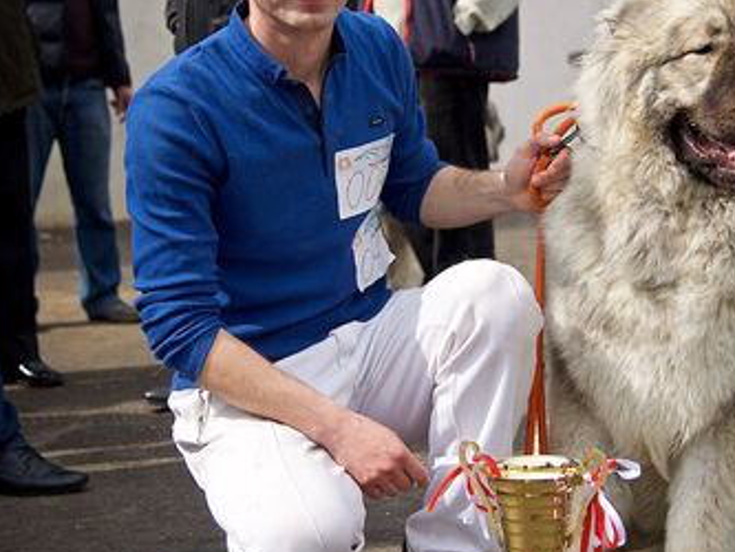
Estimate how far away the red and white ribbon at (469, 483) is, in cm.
267.2
